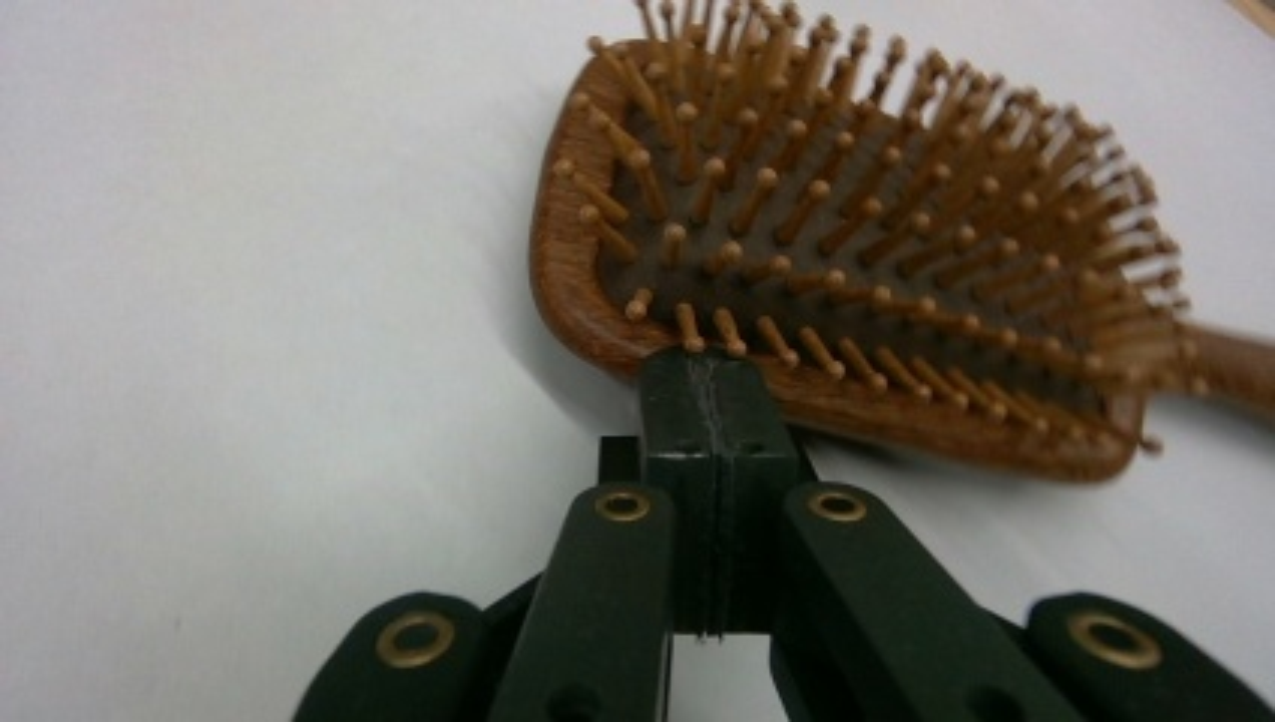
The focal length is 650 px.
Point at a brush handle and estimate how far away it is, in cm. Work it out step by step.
Position in the image: (1237, 359)
Endpoints: (1225, 394), (1240, 339)
Span in pixels = √((1240 - 1225)² + (394 - 339)²) = 57 px
Physical span ≈ 1.3 cm
Distance = focal length · physical span / span in pixels = 650 · 1.3 / 57 = 14.8 cm
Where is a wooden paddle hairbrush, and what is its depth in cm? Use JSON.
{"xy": [825, 215], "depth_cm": 11.3}
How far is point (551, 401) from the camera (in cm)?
11.8
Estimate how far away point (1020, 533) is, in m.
0.133
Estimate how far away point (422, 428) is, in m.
0.110
